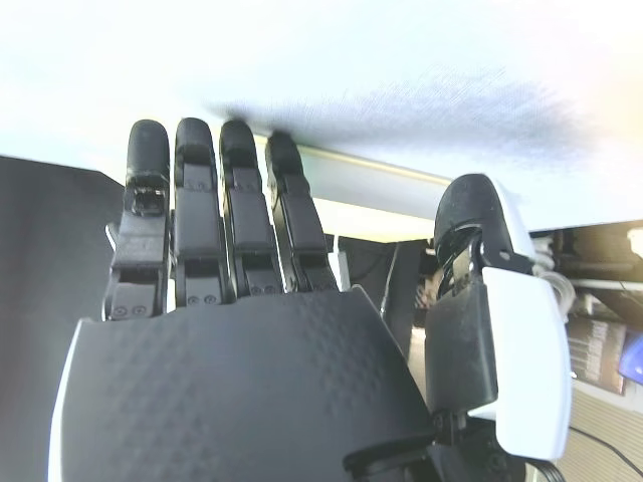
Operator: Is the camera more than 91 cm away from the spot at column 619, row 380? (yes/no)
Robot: yes
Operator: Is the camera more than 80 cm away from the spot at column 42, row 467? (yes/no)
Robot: no
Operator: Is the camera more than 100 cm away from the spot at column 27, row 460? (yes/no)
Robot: no
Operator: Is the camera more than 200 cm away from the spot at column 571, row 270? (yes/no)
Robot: no
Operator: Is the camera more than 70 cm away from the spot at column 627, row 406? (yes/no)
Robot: yes
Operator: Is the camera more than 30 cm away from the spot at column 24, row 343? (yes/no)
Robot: yes
